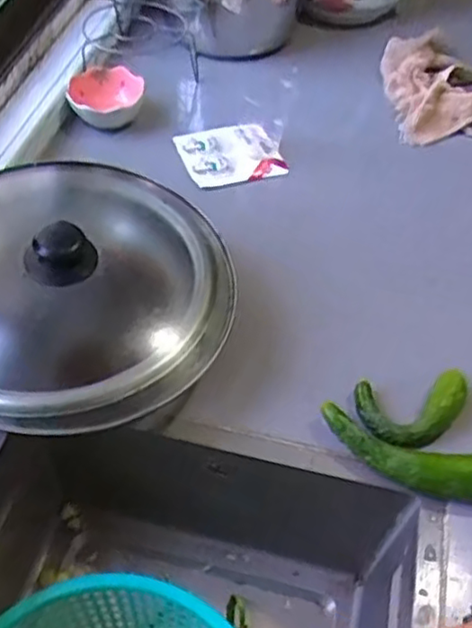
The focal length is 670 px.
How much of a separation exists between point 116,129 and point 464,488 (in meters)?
0.57

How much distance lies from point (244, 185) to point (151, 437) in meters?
0.35

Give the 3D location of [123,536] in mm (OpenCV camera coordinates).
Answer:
(-122, 242, 706)

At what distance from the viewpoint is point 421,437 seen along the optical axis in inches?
22.44

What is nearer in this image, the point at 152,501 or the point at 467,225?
the point at 152,501

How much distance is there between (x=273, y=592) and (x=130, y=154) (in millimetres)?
525

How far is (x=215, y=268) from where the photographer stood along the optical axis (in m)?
0.62

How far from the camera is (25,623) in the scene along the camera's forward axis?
0.57 metres

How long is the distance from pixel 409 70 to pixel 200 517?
646 mm

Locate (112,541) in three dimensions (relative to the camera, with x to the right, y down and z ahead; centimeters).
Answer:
(-13.3, 24.6, 70.4)

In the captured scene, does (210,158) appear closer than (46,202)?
No

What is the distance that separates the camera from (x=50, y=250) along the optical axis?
1.813ft

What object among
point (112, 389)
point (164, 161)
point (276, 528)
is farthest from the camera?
point (164, 161)

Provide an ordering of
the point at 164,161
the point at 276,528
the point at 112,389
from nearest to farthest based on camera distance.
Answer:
the point at 112,389
the point at 276,528
the point at 164,161

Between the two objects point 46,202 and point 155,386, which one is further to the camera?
point 46,202

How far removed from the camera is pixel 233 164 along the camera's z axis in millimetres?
820

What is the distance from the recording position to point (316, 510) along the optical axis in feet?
2.03

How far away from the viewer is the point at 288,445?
0.58 m

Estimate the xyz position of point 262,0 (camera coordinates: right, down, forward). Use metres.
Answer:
(0.033, -0.409, 0.928)

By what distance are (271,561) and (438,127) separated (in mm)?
565

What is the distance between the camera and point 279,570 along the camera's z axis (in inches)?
27.03

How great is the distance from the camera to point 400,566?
56.5cm

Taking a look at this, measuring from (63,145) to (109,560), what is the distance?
19.31 inches
